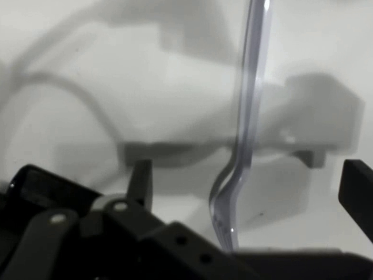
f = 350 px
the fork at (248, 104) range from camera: 17 cm
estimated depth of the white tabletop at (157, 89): 17 cm
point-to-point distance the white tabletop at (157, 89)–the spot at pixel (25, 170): 8 cm
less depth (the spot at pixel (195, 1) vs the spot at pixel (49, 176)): the spot at pixel (195, 1)
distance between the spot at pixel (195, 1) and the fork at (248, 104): 6 cm
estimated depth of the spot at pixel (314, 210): 20 cm
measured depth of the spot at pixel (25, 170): 18 cm
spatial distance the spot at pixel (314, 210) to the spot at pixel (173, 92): 10 cm
